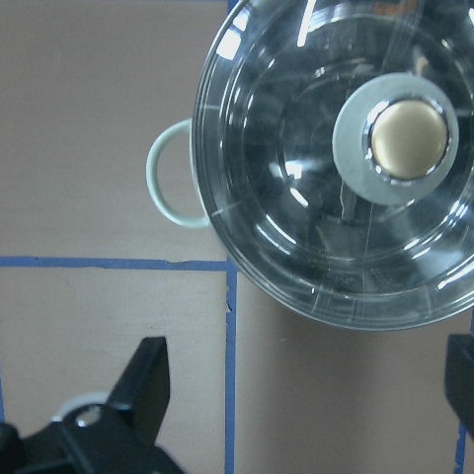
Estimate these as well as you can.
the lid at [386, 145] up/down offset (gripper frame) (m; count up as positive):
0.067
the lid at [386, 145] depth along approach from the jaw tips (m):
0.087
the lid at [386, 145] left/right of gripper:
right
